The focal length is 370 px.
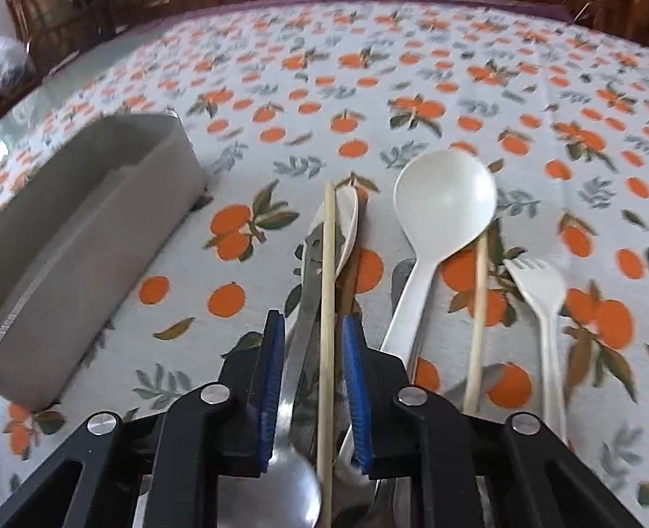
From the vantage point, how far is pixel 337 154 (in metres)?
0.250

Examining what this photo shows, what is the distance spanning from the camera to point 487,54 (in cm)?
33.4

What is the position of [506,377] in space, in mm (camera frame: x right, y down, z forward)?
(78, 50, 141)

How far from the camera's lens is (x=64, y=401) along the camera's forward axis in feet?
0.521

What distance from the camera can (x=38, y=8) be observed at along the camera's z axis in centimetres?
113.1

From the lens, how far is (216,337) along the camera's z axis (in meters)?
0.176

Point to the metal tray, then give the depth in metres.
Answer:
[75,236], 0.156 metres

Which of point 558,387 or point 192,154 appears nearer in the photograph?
point 558,387

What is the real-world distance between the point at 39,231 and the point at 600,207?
403mm

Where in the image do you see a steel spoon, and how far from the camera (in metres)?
(283, 484), 0.123 metres

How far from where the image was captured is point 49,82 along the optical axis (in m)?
0.662

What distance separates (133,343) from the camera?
179mm

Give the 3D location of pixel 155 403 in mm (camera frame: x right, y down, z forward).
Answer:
(-80, 68, 156)

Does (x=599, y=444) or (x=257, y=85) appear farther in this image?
(x=257, y=85)

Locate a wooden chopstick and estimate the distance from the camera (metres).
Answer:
[328, 285], 0.175 metres

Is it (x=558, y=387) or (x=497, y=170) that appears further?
(x=497, y=170)

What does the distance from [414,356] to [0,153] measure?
678 millimetres

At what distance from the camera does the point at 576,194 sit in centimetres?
19.5

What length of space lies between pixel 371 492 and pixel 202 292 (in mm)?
131

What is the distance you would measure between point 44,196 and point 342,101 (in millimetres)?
263
